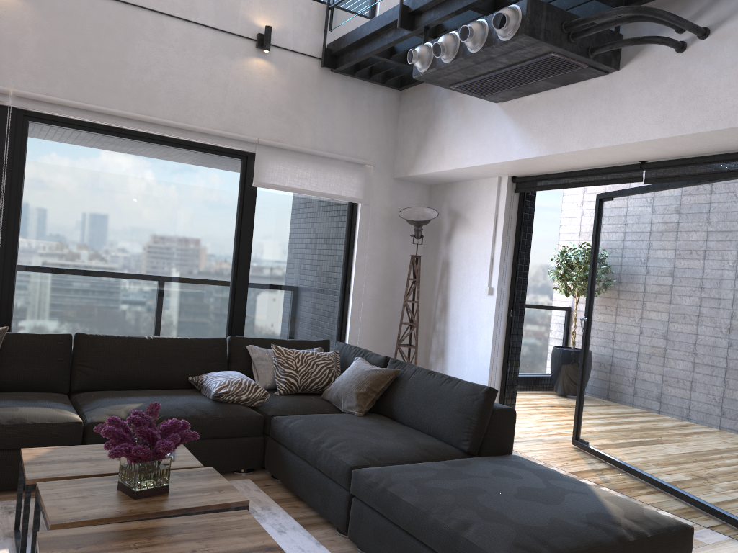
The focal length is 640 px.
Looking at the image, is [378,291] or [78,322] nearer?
[78,322]

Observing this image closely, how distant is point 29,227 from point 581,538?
3747 millimetres

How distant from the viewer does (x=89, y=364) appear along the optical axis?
383 centimetres

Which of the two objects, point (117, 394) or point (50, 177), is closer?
point (117, 394)

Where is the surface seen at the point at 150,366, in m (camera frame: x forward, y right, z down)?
(4.00, -1.37, 0.50)

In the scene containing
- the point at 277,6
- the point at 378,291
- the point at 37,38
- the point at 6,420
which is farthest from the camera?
the point at 378,291

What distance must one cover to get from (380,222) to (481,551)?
143 inches

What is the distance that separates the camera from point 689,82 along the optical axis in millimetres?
3188

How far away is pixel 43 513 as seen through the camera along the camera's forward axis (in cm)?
209

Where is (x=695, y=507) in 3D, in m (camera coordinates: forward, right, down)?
(3.93, 2.00, 1.36)

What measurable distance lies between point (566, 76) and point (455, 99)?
1.21 meters

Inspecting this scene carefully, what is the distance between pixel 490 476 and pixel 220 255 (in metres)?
2.82

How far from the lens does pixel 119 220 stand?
4440mm

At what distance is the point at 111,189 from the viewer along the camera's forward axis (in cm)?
440

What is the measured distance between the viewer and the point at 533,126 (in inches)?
161

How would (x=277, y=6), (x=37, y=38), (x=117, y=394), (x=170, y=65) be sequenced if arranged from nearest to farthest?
(x=117, y=394), (x=37, y=38), (x=170, y=65), (x=277, y=6)

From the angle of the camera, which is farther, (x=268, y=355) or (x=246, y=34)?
(x=246, y=34)

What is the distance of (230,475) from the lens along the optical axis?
11.9ft

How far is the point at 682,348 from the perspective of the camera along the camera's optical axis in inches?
163

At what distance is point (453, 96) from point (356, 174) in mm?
1007

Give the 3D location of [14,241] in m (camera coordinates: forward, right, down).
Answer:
(4.10, -2.28, -0.29)

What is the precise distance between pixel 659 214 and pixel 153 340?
3527 millimetres

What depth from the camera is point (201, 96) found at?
4594mm
